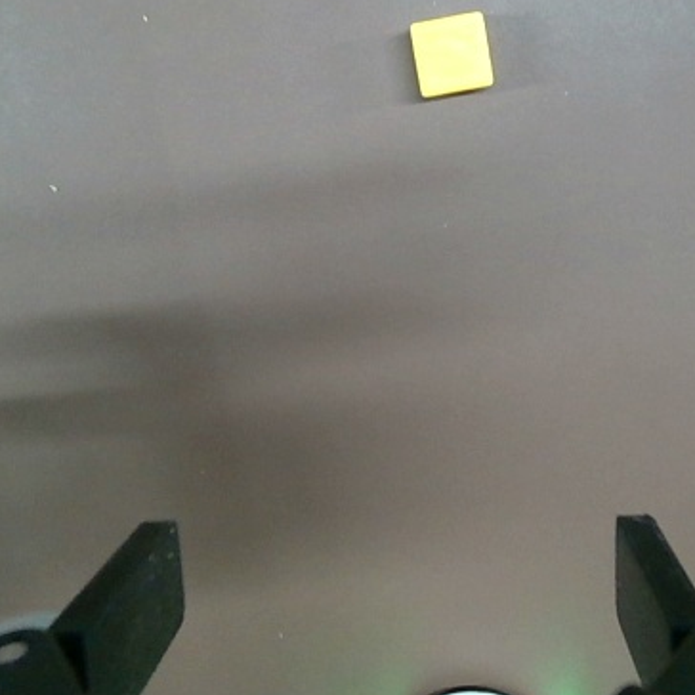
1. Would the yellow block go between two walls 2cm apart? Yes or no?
No.
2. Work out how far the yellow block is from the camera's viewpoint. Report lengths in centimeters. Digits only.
51
